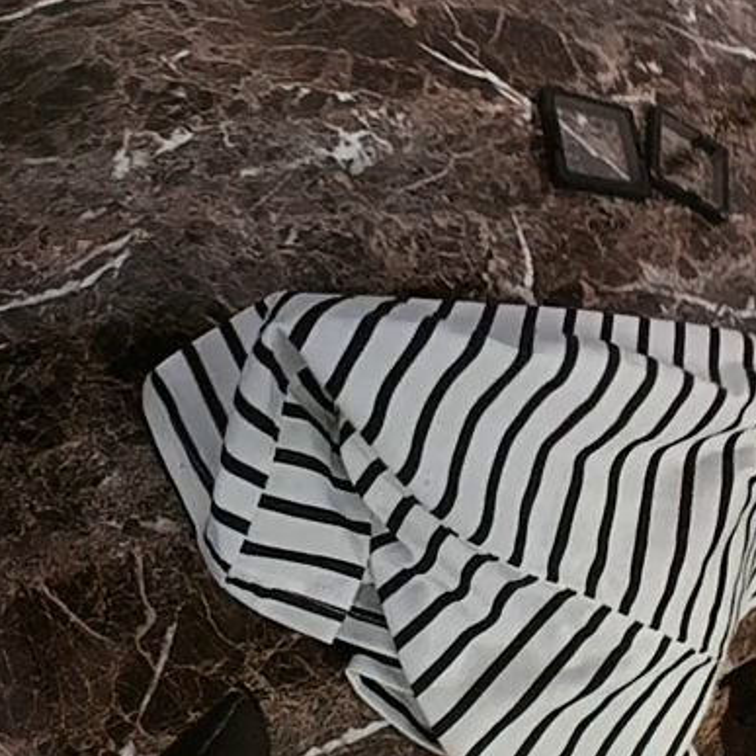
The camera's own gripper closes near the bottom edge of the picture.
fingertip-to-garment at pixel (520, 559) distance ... 187 mm.
